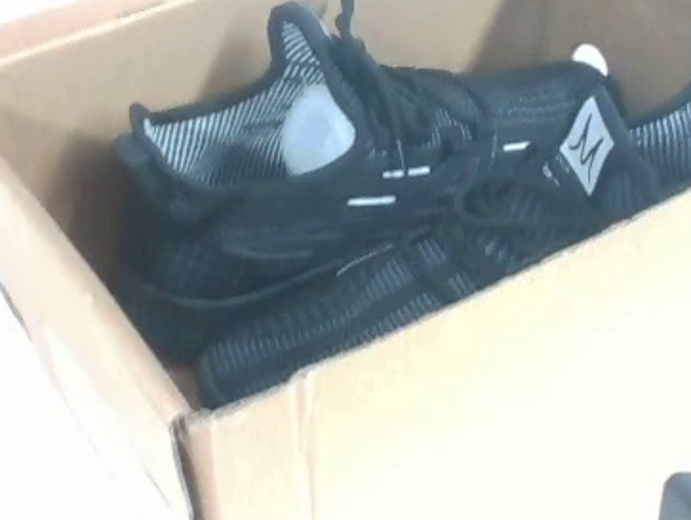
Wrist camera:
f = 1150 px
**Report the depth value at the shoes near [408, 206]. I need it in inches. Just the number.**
19.5

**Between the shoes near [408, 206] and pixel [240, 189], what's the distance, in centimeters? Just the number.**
7.6

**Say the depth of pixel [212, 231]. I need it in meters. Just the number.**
0.469

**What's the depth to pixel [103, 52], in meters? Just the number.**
0.479

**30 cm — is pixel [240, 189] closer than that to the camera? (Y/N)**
N.

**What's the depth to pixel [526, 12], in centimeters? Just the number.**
61.0

